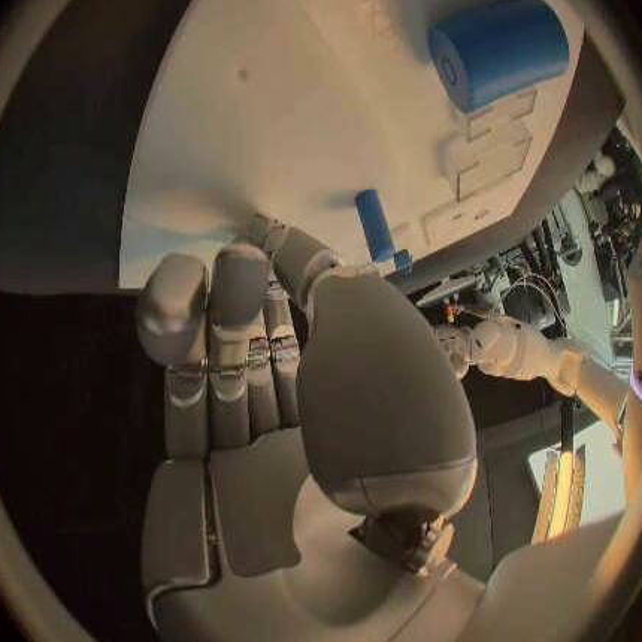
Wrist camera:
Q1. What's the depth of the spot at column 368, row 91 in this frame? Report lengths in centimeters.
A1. The camera is 6.7 centimeters from the spot at column 368, row 91.

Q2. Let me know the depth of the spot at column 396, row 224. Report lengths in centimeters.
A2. Around 19.0 centimeters.

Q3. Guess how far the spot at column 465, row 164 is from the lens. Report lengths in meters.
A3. It's roughly 0.101 meters from the lens.

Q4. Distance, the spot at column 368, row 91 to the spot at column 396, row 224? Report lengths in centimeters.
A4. It comes to 13.6 centimeters.

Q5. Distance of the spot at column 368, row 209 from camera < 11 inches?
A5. Yes

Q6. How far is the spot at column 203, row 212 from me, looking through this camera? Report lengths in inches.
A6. Approximately 4.0 inches.

